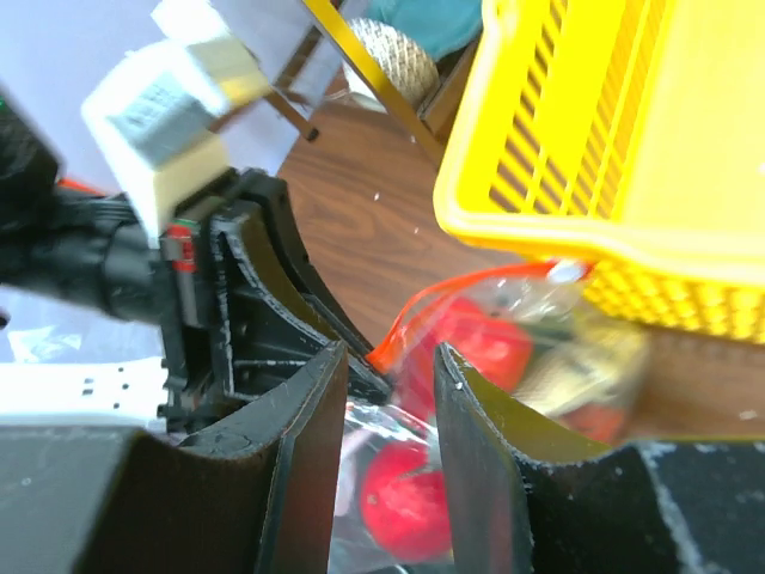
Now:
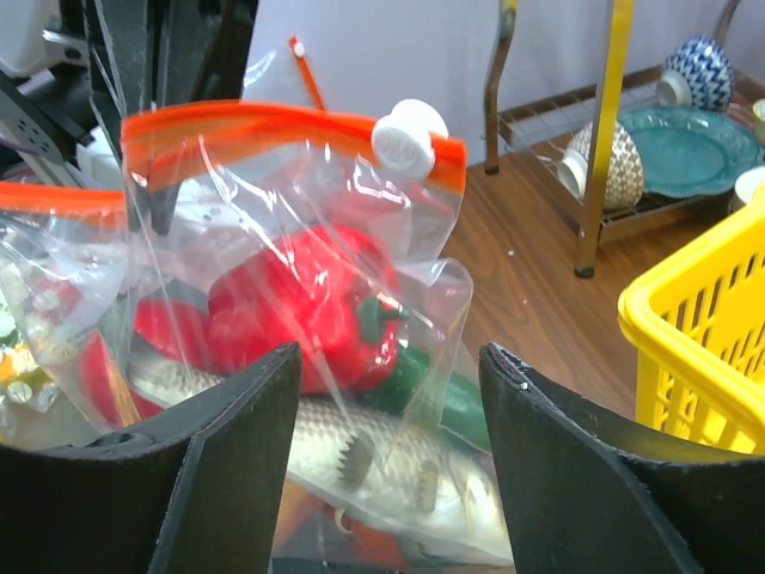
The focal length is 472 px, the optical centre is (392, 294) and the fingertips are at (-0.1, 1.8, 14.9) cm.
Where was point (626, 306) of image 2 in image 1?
[442, 219]
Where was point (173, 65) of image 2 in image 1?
out of view
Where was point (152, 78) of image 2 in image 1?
out of view
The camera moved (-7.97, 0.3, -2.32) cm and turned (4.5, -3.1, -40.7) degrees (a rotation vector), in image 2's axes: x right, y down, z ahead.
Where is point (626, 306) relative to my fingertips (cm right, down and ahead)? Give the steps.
Same point in image 1: (442, 219)
Lens distortion: small
With the camera's turn undone = (442, 219) rotated by (-4.5, 3.1, 40.7) degrees = (490, 313)
Shift in x = 490 − 626 = -136 px
Pixels from centre = 490 − 392 = 98 px
Depth = (focal length × move right − pixels from centre × move ahead) ÷ shift = (472 × (-7.97) − 98 × (-2.32)) ÷ (-136) = (-3761.84 − (-227.36)) ÷ (-136) = -3534.48 ÷ (-136) = 26.0 cm
Right of the camera ≈ 13.1 cm
Down from the camera ≈ 0.7 cm
Offset = (right, down, depth) − fingertips = (13.1, 0.7, 26.0) − (-0.1, 1.8, 14.9) = (13.2, -1.1, 11.1) cm
Between the fingers? no
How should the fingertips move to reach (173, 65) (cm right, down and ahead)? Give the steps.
Same point in image 1: out of view, so can't triangulate
Depth by eye ≈ 16.2 cm
Right of the camera ≈ -7.6 cm
Down from the camera ≈ -8.0 cm
Offset = (right, down, depth) − fingertips = (-7.6, -8.0, 16.2) − (-0.1, 1.8, 14.9) = (-7.5, -9.8, 1.3) cm
Between the fingers? no
